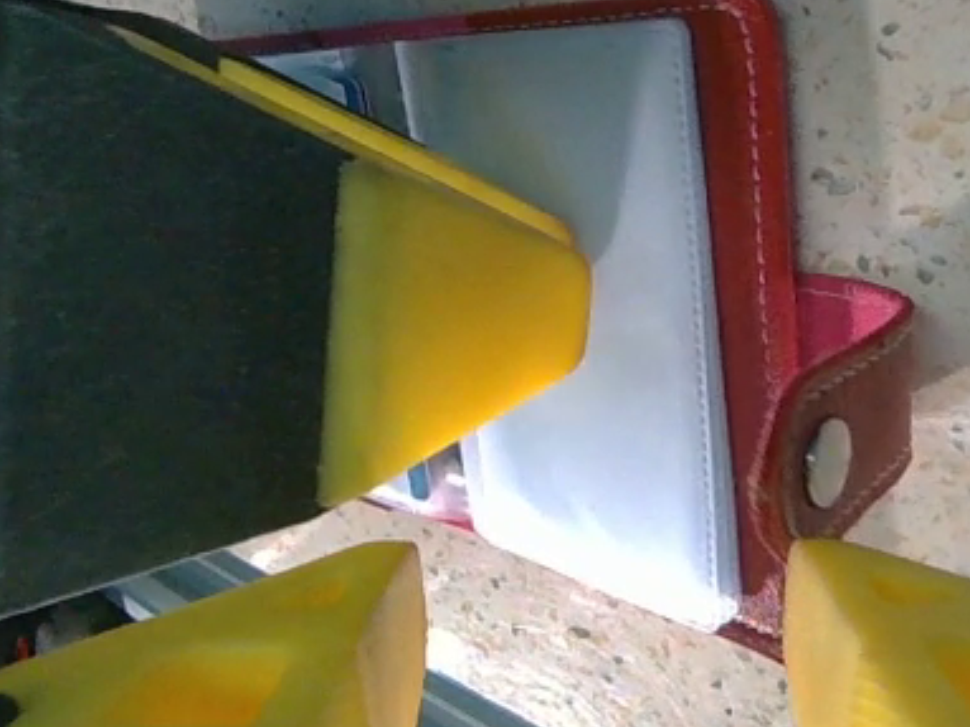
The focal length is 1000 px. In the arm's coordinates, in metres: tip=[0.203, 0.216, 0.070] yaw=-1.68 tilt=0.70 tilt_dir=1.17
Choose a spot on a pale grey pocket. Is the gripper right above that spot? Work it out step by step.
Pale grey pocket: pixel (611, 264)
Going straight down, the gripper lands at: (735, 488)
Gap right in the image ≈ -0.040 m
Gap up in the image ≈ 0.011 m
Image right, in the arm's axes = (cos(yaw), sin(yaw)) = (cos(-1.68), sin(-1.68)) = (-0.109, -0.994)
Image up, in the arm's axes = (-sin(yaw), cos(yaw)) = (0.994, -0.109)
Move = gap right · image right + gap up · image up = -0.040 · (-0.109, -0.994) + 0.011 · (0.994, -0.109) = (0.015, 0.039) m
Target = tip + move = (0.203, 0.216) + (0.015, 0.039) = (0.218, 0.255) m
Length of the move = √(0.015² + 0.039²) = 0.042 m
Lined up (within 0.02 m)? 0.042 ≥ 0.02, so no
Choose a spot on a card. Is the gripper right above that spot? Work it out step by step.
Card: pixel (338, 72)
Going straight down, the gripper lands at: (735, 488)
Gap right in the image ≈ -0.109 m
Gap up in the image ≈ 0.035 m
Image right, in the arm's axes = (cos(yaw), sin(yaw)) = (cos(-1.68), sin(-1.68)) = (-0.109, -0.994)
Image up, in the arm's axes = (-sin(yaw), cos(yaw)) = (0.994, -0.109)
Move = gap right · image right + gap up · image up = -0.109 · (-0.109, -0.994) + 0.035 · (0.994, -0.109) = (0.047, 0.105) m
Target = tip + move = (0.203, 0.216) + (0.047, 0.105) = (0.250, 0.321) m
Length of the move = √(0.047² + 0.105²) = 0.115 m
Lined up (within 0.02 m)? 0.115 ≥ 0.02, so no
